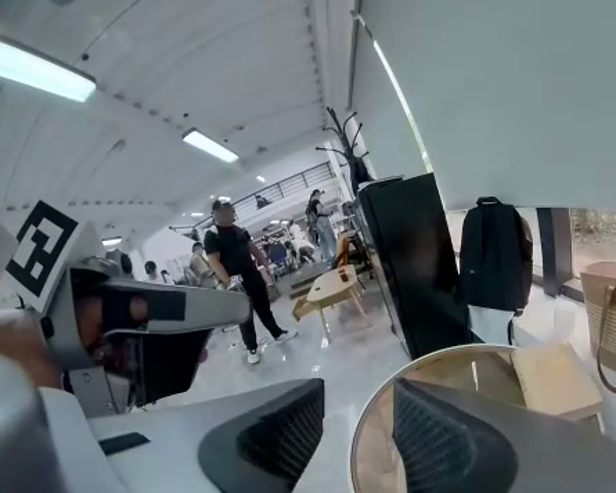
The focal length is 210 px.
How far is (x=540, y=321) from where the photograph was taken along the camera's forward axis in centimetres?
45.6

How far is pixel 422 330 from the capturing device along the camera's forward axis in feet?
3.331

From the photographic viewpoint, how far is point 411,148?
155.0cm

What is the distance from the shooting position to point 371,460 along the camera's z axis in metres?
0.377

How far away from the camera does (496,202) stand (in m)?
0.697

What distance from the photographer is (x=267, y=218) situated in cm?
501.1

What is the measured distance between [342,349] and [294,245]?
10.537 feet

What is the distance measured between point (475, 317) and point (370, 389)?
31.10 inches

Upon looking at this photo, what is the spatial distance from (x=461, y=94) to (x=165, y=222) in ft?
20.178

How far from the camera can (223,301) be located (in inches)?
6.18

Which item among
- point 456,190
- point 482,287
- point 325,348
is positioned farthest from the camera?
point 325,348

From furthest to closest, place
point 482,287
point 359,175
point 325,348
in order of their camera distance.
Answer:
point 325,348
point 359,175
point 482,287

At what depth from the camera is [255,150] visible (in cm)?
430.3

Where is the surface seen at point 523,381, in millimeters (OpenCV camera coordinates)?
(492, 311, 264)

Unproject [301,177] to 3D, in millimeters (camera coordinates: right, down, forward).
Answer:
(-186, -1574, 4856)

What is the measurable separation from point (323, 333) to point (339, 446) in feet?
4.471

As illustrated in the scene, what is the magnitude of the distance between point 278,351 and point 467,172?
2.368 meters

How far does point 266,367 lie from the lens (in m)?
1.975

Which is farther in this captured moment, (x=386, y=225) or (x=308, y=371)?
(x=308, y=371)

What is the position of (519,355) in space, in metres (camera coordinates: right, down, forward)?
(0.547, 0.280, 0.330)

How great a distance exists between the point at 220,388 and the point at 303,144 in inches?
176.56

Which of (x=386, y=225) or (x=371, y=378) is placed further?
(x=371, y=378)

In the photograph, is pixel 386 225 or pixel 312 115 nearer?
pixel 386 225
